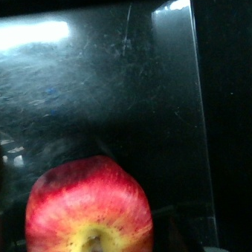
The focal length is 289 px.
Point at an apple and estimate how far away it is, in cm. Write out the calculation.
Position in the image: (89, 223)
Opposite edges: (25, 221), (152, 221)
Size in the image = 152 - 25 = 127 px
Real size: about 6.0 cm
Distance = focal length * real size / size in the image = 289 * 6.0 / 127 = 13.7 cm
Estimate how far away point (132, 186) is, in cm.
14.0
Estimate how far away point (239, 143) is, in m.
0.169
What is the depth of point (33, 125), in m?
0.183
